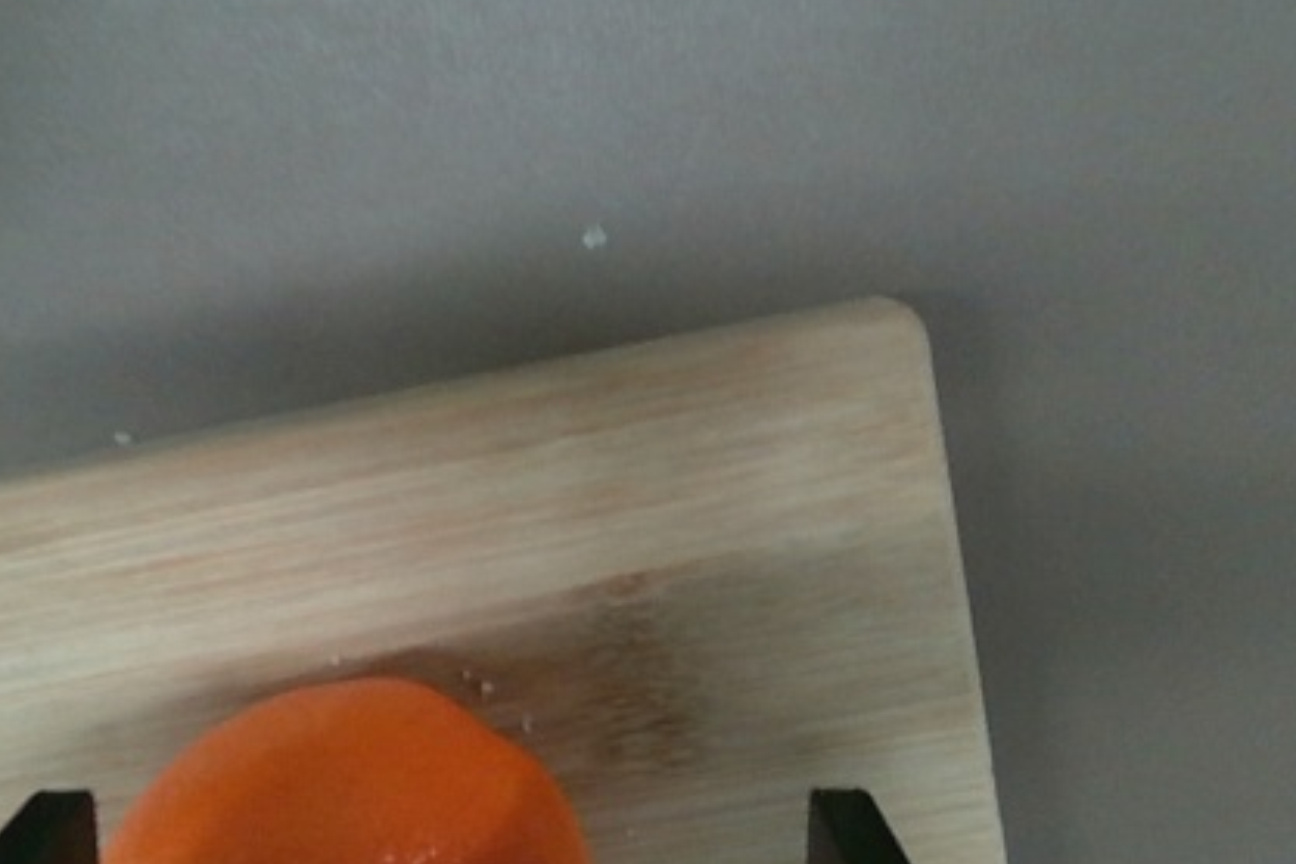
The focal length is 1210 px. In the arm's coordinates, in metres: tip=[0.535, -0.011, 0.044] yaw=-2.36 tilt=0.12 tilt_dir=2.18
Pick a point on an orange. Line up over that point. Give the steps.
Orange: at (436, 862)
Going straight down, the gripper lands at: (457, 809)
Gap right in the image ~ -0.002 m
Gap up in the image ~ -0.004 m
Image right, in the arm's axes = (cos(yaw), sin(yaw)) = (cos(-2.36), sin(-2.36)) = (-0.710, -0.704)
Image up, in the arm's axes = (-sin(yaw), cos(yaw)) = (0.704, -0.710)
Move = gap right * image right + gap up * image up = -0.002 * (-0.710, -0.704) + (-0.004) * (0.704, -0.710) = (-0.001, 0.004) m
Target = tip + move = (0.535, -0.011) + (-0.001, 0.004) = (0.534, -0.007) m
Distance to move = sqrt((-0.001)**2 + 0.004**2) = 0.004 m
Lined up to begin with (within 0.02 m)? 0.004 < 0.02, so yes
